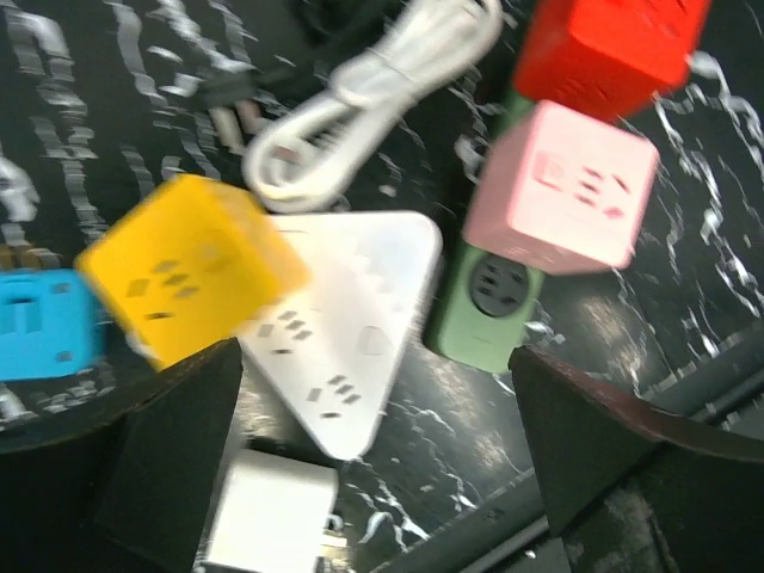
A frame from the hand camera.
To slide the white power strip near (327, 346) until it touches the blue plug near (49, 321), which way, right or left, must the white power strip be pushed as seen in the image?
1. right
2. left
2. left
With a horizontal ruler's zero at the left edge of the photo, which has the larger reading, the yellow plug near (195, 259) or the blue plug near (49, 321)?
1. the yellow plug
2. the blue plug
1. the yellow plug
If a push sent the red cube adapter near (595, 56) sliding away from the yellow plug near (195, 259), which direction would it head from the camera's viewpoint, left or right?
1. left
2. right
2. right
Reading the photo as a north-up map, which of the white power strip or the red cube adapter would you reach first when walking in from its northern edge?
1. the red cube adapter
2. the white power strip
1. the red cube adapter
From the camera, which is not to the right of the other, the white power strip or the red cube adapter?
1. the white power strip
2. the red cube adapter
1. the white power strip
